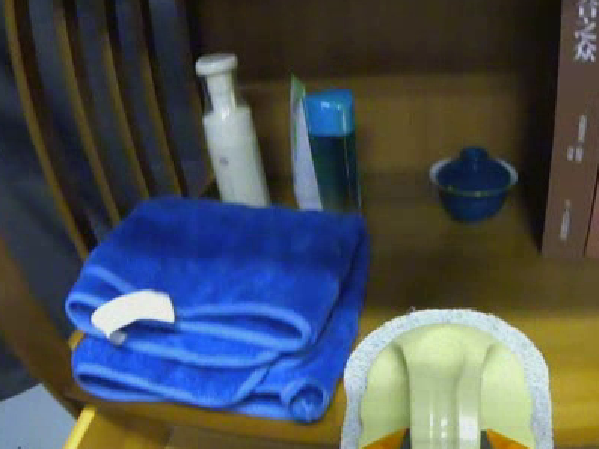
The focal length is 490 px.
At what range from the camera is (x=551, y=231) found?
351 mm

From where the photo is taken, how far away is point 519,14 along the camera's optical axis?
15.60 inches

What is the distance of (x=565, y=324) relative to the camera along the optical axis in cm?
29.3

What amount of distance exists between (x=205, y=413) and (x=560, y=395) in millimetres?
216

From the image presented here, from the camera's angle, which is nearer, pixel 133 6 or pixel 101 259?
pixel 101 259

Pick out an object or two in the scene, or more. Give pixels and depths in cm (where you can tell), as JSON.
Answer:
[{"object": "teal bottle", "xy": [332, 149], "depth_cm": 39.6}, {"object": "cleaning brush", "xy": [448, 389]}, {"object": "white bottle", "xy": [233, 131], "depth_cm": 41.6}, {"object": "folded blue towel", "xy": [221, 297], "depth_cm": 29.5}, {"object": "small dark blue lidded cup", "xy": [473, 183], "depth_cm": 39.8}]

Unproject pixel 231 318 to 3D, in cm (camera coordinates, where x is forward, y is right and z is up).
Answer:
(28.9, -4.2, -6.3)

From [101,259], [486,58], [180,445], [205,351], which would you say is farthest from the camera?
[486,58]

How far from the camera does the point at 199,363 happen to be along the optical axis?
272 mm

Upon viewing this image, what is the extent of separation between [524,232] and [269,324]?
251 millimetres

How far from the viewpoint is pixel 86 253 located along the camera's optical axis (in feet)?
1.183

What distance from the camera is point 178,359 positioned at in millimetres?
275

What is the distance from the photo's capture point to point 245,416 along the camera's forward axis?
278mm

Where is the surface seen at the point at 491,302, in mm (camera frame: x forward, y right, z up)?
(330, 135, -64)

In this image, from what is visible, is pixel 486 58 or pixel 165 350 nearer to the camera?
pixel 165 350

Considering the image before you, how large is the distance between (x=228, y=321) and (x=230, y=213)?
0.368 feet

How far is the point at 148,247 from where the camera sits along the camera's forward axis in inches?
13.28

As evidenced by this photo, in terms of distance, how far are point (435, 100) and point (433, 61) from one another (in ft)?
0.156
